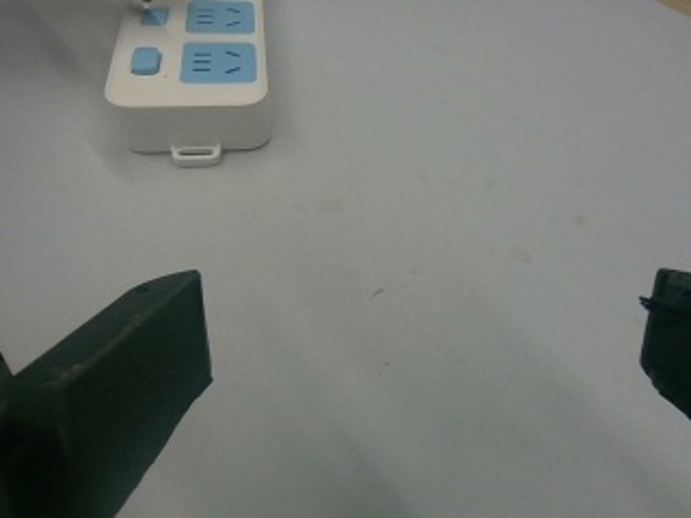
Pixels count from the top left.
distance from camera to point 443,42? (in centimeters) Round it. 32cm
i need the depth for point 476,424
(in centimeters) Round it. 16cm
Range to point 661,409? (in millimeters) 165mm
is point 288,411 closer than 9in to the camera Yes
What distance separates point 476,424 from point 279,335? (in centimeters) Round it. 8cm
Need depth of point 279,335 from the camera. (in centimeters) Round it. 18cm
